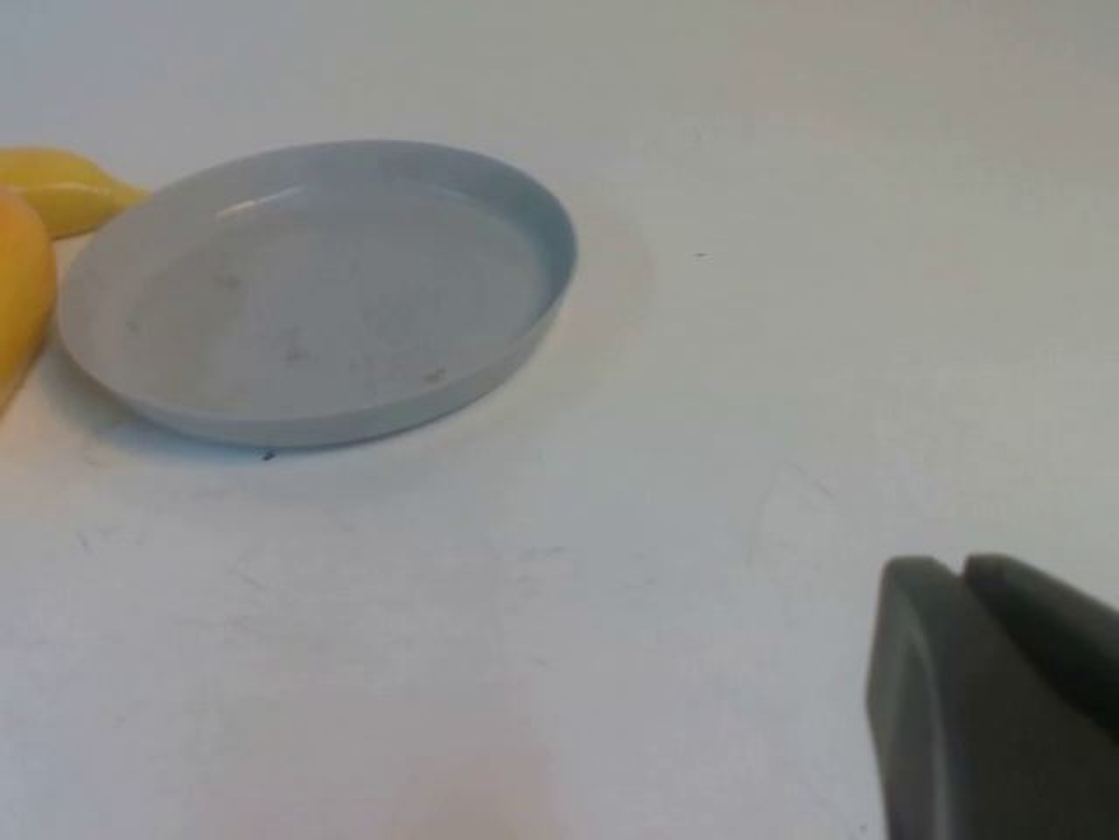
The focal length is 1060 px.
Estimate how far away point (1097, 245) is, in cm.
44.1
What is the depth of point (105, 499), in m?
0.34
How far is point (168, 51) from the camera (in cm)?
62.2
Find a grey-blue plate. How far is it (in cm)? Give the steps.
Pixel: (317, 287)
Opposite edges: (58, 331), (576, 262)
Apparent span = √((576 - 58)² + (331 - 262)²) = 523 px
Actual span ≈ 19.1 cm
Depth = focal length × actual span / apparent span = 1060 × 19.1 / 523 = 38.7 cm
